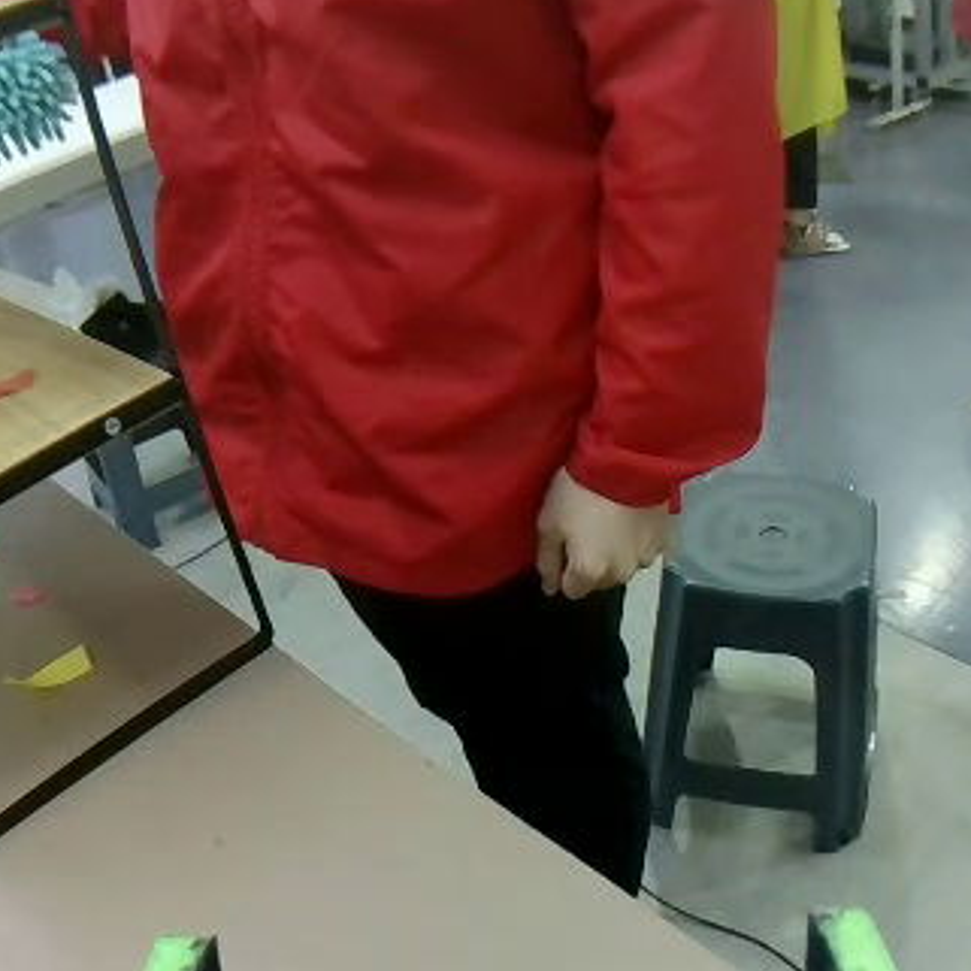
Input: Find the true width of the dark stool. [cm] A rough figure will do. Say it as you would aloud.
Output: twenty-eight centimetres
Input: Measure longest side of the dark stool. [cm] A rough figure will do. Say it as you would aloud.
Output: forty-four centimetres
